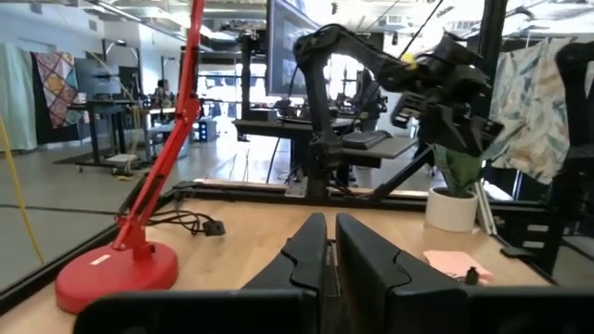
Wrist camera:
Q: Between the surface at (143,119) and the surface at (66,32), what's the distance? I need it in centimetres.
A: approximately 201.0 cm
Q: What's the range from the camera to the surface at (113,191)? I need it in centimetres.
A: approximately 323.6 cm
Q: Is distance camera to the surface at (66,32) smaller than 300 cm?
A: no
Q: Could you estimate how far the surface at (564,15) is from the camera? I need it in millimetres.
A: approximately 3990 mm
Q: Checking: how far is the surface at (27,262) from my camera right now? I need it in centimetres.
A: approximately 194.0 cm
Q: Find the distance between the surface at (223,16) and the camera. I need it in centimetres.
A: approximately 475.6 cm
